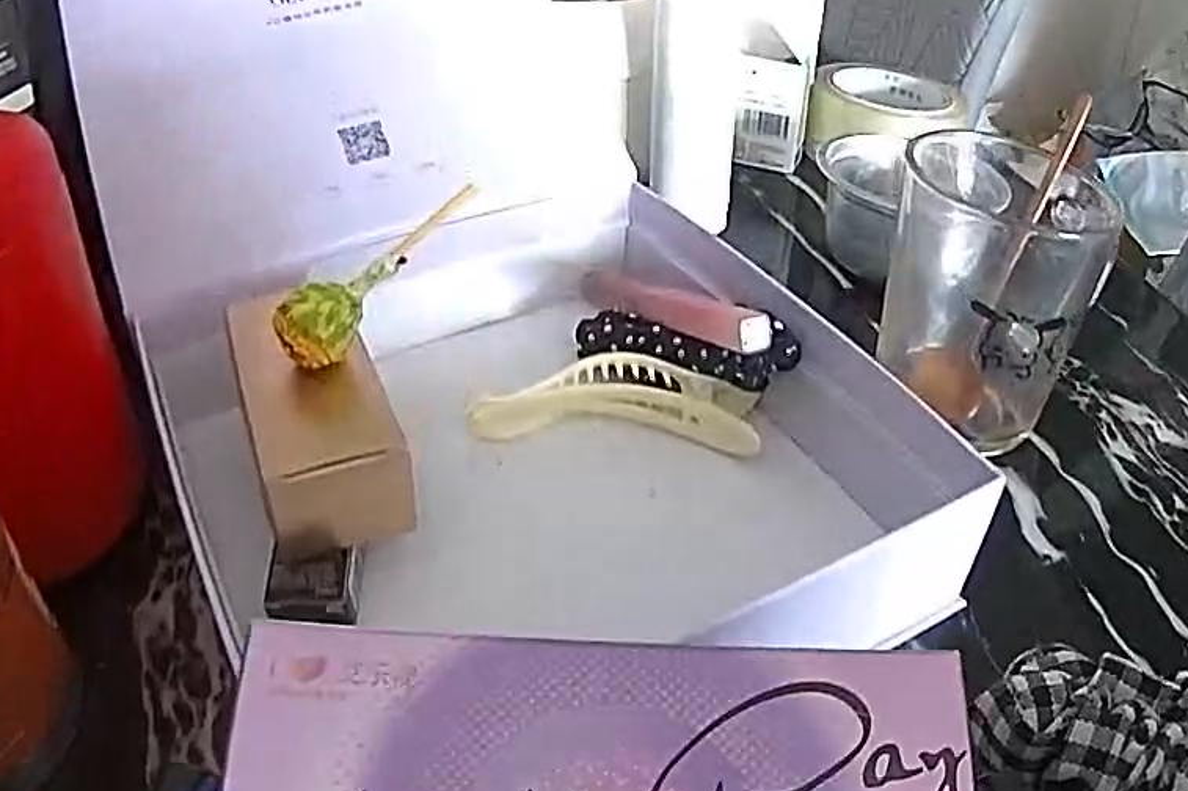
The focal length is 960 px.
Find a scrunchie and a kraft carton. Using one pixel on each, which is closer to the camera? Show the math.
Scrunchie: at (1141, 749), depth: about 11.3 cm
Kraft carton: at (325, 451), depth: about 27.4 cm
Depths: 11.3 < 27.4
Answer: scrunchie
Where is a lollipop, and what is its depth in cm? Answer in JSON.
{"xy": [317, 325], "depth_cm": 28.4}
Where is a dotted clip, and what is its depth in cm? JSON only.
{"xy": [702, 349], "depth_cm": 35.3}
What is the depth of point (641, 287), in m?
0.390
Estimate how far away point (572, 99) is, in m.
0.405
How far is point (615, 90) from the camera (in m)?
0.458
